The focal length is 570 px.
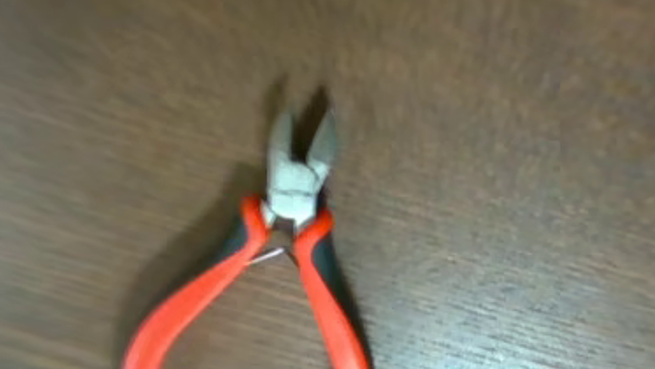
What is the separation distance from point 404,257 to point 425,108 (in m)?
0.043

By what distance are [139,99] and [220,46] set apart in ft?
0.087

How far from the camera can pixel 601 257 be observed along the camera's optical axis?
0.534ft

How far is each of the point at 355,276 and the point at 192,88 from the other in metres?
0.070

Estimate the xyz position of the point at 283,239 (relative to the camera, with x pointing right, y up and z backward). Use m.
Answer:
(-0.013, -0.016, -0.163)

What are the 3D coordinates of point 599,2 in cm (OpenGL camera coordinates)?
(6.9, 4.6, -14.7)

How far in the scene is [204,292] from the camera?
158 mm

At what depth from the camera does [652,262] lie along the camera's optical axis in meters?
0.163

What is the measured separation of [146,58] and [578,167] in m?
0.121

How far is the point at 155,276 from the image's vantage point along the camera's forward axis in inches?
6.65

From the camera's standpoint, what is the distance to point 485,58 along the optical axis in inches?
5.96

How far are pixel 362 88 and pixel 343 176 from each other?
0.080ft

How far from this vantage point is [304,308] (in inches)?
6.68

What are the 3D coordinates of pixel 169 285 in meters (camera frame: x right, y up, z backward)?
(-0.047, -0.030, -0.169)

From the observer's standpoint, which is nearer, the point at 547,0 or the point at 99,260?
the point at 547,0

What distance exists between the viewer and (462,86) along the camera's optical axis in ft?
0.502

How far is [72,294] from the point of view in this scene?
0.171 m

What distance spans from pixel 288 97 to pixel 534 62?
6.5 centimetres

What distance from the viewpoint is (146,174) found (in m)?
0.162

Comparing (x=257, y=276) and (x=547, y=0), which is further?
(x=257, y=276)
